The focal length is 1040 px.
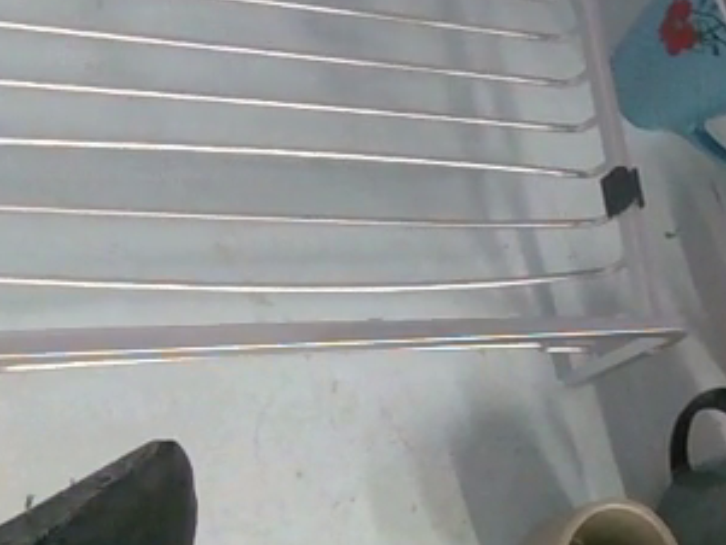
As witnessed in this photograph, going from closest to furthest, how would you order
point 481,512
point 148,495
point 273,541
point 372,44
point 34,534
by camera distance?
1. point 34,534
2. point 148,495
3. point 273,541
4. point 481,512
5. point 372,44

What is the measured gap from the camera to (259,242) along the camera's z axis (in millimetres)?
460

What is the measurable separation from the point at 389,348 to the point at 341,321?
2.3 centimetres

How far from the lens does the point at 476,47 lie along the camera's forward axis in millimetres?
542

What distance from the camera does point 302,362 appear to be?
1.472 feet

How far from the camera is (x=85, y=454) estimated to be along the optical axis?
40.3cm

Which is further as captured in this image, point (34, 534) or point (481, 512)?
point (481, 512)

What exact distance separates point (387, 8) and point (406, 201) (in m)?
0.102

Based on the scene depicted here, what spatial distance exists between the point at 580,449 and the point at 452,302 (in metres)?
0.095

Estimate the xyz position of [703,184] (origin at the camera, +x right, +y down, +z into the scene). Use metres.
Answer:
(0.195, -0.050, 0.578)

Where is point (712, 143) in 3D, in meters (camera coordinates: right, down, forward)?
(0.187, -0.069, 0.542)

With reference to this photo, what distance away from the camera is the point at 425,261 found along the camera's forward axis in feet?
1.607

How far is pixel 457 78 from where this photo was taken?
53.1cm

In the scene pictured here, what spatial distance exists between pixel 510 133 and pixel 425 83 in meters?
0.051

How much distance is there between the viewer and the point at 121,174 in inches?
17.55

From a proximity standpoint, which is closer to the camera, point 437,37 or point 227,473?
point 227,473

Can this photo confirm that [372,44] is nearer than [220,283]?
No

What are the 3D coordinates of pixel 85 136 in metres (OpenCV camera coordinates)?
(-0.111, -0.055, 0.445)

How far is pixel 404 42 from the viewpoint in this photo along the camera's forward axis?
526 mm

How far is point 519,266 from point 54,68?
22.6 cm

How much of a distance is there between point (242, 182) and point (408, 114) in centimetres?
9.4

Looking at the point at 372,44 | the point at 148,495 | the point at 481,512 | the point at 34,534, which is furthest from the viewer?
the point at 372,44

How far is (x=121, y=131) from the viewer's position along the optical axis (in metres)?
0.452
